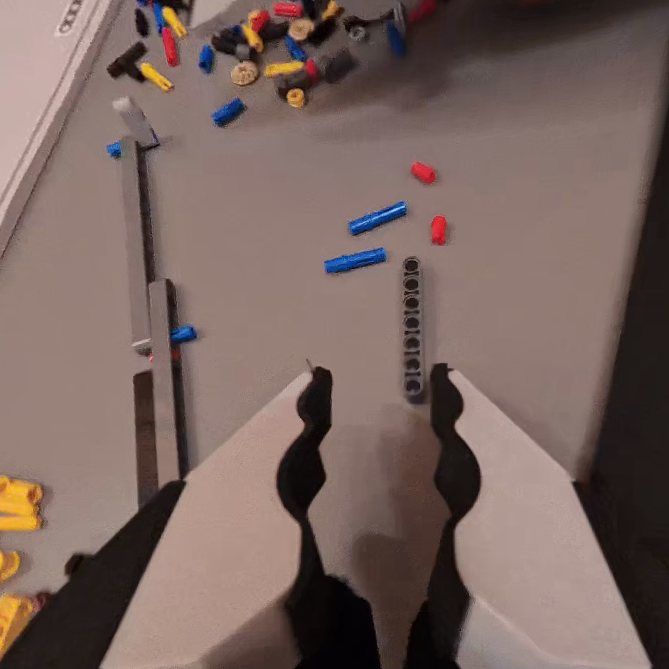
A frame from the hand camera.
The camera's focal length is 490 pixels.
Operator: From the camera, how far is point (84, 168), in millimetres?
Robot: Approximately 270 mm
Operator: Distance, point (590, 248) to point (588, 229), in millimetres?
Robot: Approximately 8 mm
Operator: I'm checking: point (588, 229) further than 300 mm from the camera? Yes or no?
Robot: No
